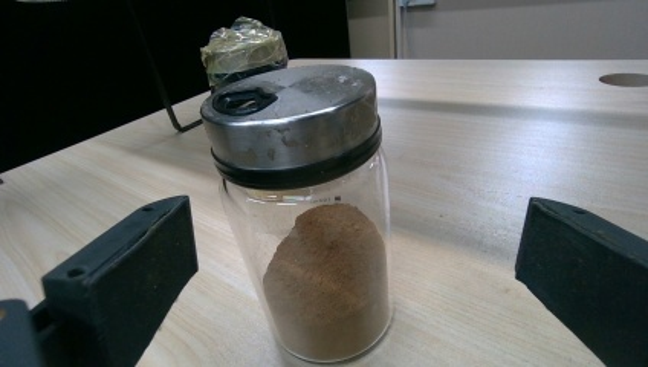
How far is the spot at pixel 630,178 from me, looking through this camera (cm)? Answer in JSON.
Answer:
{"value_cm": 21.2}
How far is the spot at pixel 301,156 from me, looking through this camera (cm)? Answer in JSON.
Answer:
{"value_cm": 8.7}
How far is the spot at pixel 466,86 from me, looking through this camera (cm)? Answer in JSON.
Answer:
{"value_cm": 40.4}
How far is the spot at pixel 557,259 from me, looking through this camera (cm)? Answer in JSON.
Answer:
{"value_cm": 7.5}
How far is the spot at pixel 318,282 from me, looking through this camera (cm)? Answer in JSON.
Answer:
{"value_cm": 11.3}
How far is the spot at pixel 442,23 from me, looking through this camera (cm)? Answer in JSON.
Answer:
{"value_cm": 155.1}
